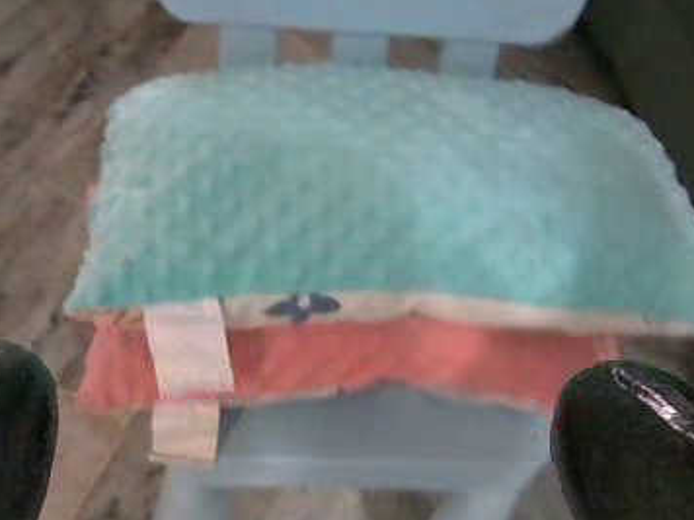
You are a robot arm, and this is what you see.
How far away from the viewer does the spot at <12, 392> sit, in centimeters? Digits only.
8.6
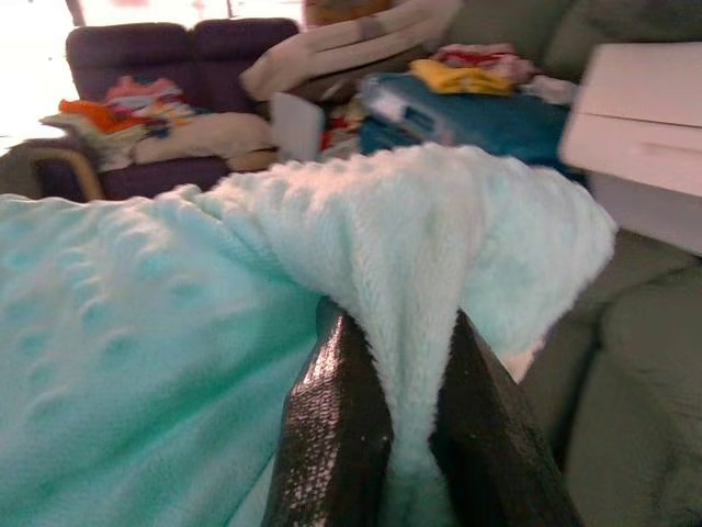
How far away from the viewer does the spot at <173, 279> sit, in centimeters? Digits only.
9.9
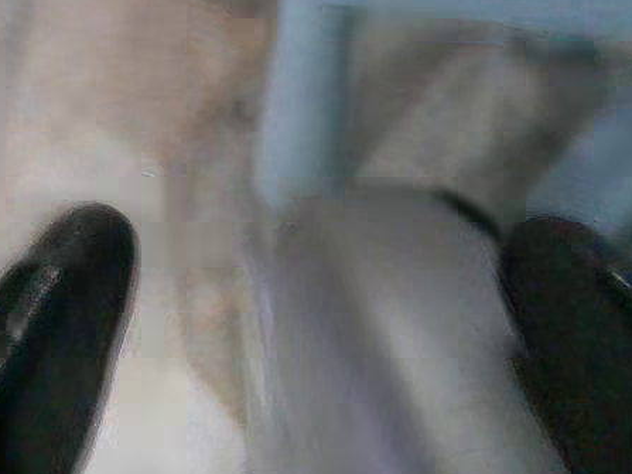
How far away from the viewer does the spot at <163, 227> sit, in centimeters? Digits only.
56.5
